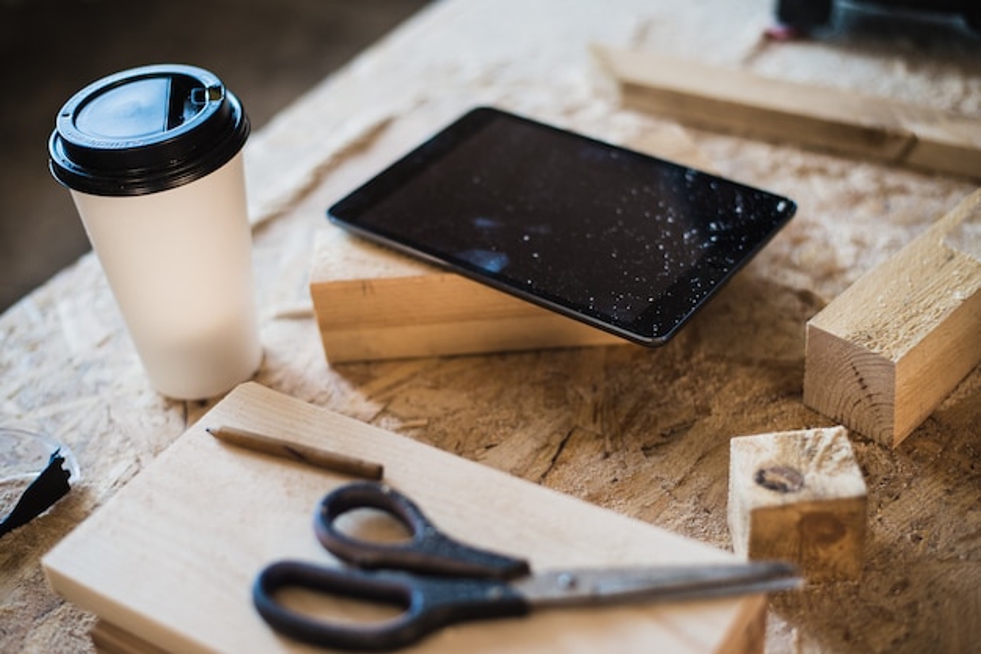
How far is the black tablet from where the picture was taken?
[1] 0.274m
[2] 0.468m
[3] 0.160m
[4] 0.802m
[4]
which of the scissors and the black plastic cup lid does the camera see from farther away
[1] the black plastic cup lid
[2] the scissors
[1]
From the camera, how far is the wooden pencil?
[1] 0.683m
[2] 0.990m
[1]
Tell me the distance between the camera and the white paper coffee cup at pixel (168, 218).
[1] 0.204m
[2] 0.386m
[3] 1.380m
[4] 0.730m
[4]
